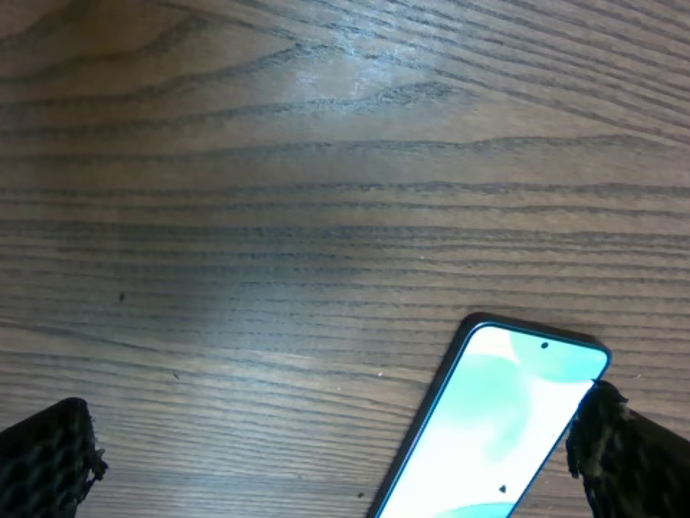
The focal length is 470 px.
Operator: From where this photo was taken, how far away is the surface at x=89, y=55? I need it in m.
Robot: 0.141 m.
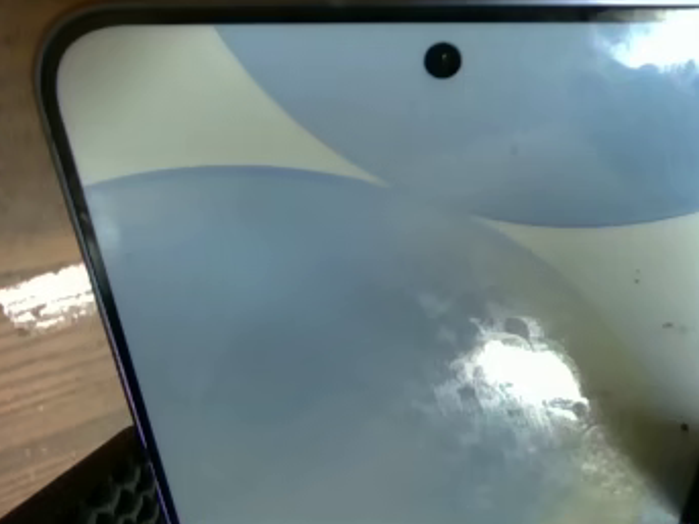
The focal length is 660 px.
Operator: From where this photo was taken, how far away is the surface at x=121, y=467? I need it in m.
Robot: 0.088 m.
